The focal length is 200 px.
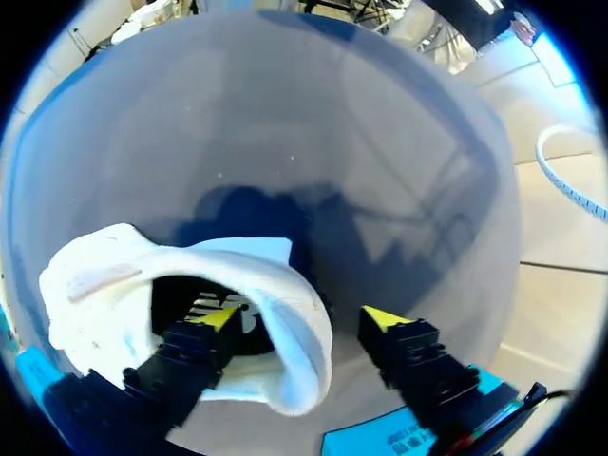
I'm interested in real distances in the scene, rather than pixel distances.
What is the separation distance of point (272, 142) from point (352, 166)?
0.078 meters

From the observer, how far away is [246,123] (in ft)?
0.518

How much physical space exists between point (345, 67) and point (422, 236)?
22.1 cm

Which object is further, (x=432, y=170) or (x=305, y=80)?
(x=432, y=170)

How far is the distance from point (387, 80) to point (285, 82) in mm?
140

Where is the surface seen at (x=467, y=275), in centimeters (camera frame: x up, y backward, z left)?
(-6.6, -22.6, -25.4)

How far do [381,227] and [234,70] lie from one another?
226 mm

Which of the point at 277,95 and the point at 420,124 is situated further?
the point at 420,124

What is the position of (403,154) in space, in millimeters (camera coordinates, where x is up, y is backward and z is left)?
(88, -193, -113)

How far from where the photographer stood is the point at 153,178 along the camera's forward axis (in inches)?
5.55

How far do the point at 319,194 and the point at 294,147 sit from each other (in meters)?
0.048

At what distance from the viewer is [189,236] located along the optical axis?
15.0cm

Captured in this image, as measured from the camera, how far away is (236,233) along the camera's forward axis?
6.26 inches

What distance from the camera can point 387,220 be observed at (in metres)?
0.189

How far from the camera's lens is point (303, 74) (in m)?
0.167

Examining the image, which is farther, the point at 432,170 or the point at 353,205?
the point at 432,170

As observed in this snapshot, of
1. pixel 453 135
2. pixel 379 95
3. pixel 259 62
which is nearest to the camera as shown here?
pixel 259 62

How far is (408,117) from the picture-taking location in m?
0.196

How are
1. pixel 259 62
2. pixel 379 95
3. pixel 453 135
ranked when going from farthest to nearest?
1. pixel 453 135
2. pixel 379 95
3. pixel 259 62

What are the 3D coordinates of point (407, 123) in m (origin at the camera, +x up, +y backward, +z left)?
(0.133, -0.196, -0.128)

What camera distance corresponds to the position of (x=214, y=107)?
0.150 meters

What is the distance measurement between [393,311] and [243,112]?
25.4 cm

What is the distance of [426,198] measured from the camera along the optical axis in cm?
20.1
